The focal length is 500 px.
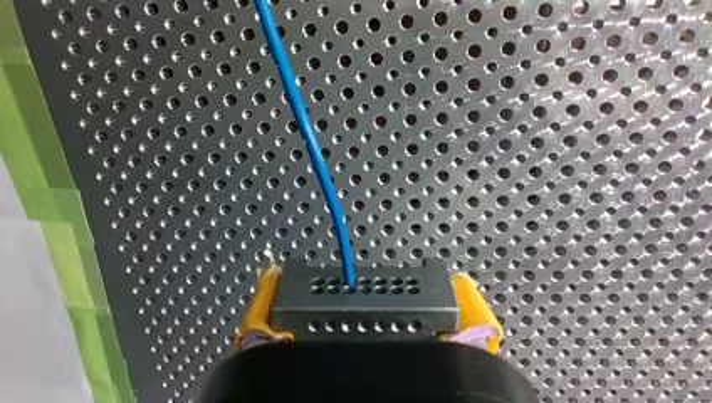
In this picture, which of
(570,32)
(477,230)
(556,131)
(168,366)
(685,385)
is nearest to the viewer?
(570,32)

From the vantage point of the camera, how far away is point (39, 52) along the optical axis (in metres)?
0.34

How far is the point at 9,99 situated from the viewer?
35.8 centimetres

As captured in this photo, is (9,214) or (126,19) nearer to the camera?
(126,19)

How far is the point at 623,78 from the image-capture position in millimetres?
306

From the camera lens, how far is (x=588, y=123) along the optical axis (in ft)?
1.06

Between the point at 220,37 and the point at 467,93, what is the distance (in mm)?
162

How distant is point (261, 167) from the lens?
358 mm

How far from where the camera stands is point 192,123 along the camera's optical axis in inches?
13.75

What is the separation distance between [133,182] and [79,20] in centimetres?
11.2

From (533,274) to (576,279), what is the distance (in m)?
0.03

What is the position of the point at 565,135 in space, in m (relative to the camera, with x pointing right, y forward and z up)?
(0.132, 0.324, 0.051)

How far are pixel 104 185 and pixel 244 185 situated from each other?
0.11 m

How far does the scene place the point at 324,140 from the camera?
344 mm

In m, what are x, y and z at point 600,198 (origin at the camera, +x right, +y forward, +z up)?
(0.163, 0.342, 0.011)

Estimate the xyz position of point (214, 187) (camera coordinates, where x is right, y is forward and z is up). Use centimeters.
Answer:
(-10.5, 36.9, 2.1)

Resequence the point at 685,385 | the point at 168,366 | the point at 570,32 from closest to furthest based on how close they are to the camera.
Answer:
the point at 570,32 < the point at 685,385 < the point at 168,366

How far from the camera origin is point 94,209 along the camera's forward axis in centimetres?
38.8

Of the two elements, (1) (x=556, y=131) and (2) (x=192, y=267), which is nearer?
(1) (x=556, y=131)

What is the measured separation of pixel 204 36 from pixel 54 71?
0.11 metres

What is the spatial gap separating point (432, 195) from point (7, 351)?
42.7 cm

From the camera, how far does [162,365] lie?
450mm

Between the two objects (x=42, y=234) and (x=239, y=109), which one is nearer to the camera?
(x=239, y=109)
